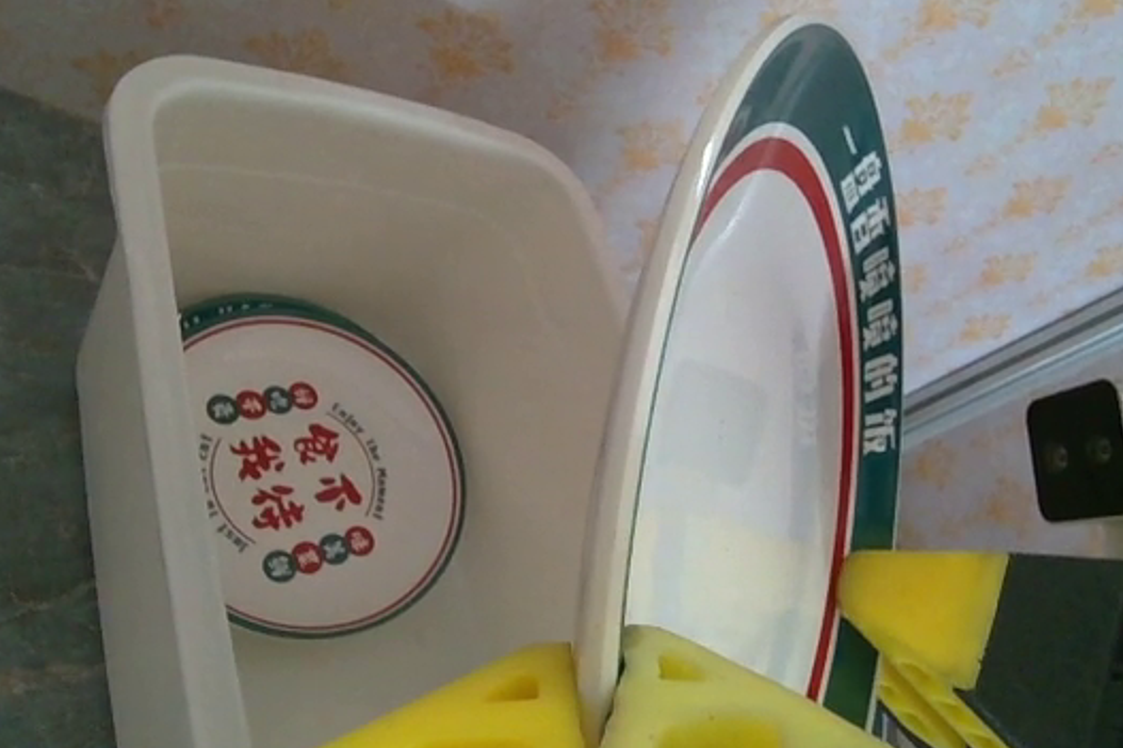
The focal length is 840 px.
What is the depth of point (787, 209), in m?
0.170
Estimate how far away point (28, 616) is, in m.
0.356
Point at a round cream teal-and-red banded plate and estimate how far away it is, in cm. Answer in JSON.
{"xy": [331, 457], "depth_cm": 44.9}
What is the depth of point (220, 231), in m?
0.397
